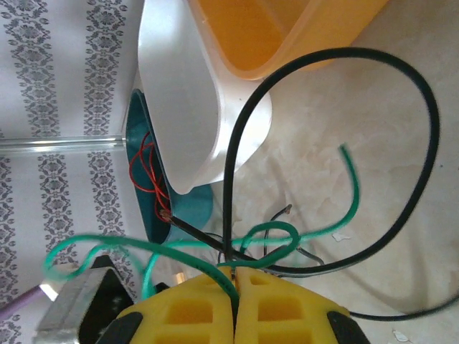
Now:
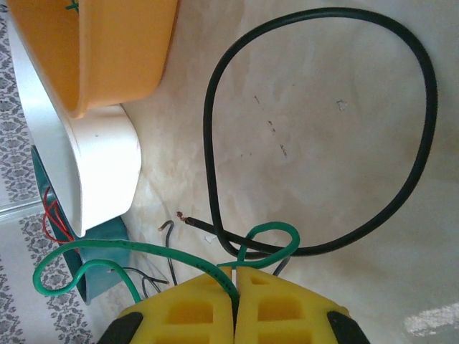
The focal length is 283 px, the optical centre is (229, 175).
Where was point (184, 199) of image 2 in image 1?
[317, 188]
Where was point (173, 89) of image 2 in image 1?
[351, 70]
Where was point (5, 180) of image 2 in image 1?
[85, 113]
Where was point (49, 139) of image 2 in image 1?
[157, 87]
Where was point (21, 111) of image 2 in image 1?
[117, 50]
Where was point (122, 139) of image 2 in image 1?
[260, 108]
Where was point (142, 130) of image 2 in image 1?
[280, 104]
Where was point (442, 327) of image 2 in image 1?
out of view
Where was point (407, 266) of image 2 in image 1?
out of view
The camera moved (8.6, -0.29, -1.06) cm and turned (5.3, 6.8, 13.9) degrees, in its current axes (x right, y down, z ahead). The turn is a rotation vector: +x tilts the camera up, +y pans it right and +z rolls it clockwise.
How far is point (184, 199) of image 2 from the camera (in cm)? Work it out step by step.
Match in image 1: (317, 188)
Lens distortion: small
Without the rotation = (317, 188) rotated by (-5.3, -6.8, -13.9) degrees = (286, 196)
Disparity in x = 286 - 184 = 102 px
Pixels from centre = 286 - 229 = 57 px
Depth = (focal length * move right - pixels from centre * move ahead) / disparity = (283 * 8.6 - 57 * (-1.06)) / 102 = (2433.8 - (-60.42)) / 102 = 2494.22 / 102 = 24.5 cm
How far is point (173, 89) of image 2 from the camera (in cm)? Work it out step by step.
Match in image 1: (351, 70)
Lens distortion: small
Without the rotation = (351, 70) rotated by (-5.3, -6.8, -13.9) degrees = (287, 82)
Disparity in x = 287 - 173 = 114 px
Pixels from centre = 287 - 229 = 58 px
Depth = (focal length * move right - pixels from centre * move ahead) / disparity = (283 * 8.6 - 58 * (-1.06)) / 114 = (2433.8 - (-61.48)) / 114 = 2495.28 / 114 = 21.9 cm
